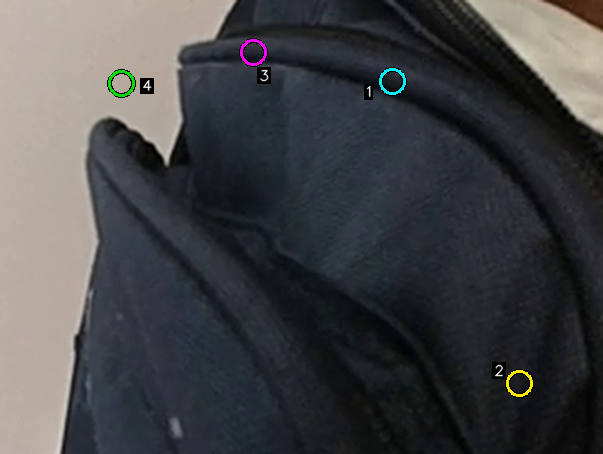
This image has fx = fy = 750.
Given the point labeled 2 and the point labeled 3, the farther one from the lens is the point labeled 3.
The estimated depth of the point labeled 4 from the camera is 63.8 centimetres.
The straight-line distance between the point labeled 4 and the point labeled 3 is 53.5 centimetres.
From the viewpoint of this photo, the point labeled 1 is 11.1 centimetres away.
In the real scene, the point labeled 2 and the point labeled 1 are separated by 4.9 centimetres, point to point.
